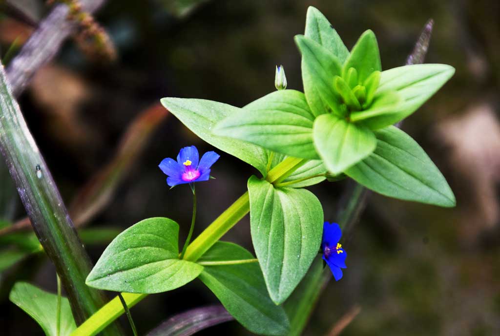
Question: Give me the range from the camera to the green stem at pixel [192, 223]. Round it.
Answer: Approximately 12 cm

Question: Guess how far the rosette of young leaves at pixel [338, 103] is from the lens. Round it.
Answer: Approximately 12 cm

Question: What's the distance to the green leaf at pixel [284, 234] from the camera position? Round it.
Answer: Approximately 12 cm

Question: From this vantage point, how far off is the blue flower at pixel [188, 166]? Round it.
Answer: Approximately 12 cm

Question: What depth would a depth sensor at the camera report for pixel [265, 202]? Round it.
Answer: Approximately 12 cm

